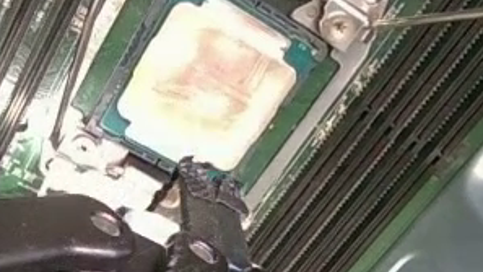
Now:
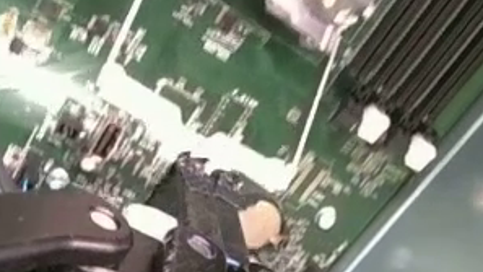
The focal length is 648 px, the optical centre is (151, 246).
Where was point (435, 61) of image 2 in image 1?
[313, 257]
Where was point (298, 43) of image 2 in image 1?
hidden
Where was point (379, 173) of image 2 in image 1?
out of view
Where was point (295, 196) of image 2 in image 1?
out of view
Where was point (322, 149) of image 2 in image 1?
out of view
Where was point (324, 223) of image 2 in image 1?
out of view
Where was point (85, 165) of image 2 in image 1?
out of view
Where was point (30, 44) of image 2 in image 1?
out of view
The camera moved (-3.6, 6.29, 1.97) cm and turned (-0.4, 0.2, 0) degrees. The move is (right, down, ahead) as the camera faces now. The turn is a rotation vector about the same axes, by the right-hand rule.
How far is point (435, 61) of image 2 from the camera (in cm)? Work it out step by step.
In image 1: (313, 257)
Lens distortion: small
Without the rotation = (313, 257) rotated by (0.4, -0.2, 0) degrees = (311, 252)
Shift in y = 252 - 61 = 191 px
Pixels from centre = 252 - 246 = 6 px
Depth = (focal length * move down - pixels from centre * move ahead) / shift = (648 * 6.29 - 6 * 1.97) / 191 = (4075.92 - 11.82) / 191 = 4064.1 / 191 = 21.3 cm
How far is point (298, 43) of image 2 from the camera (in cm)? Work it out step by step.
In image 1: hidden, so can't triangulate
Estimated depth ≈ 21.0 cm
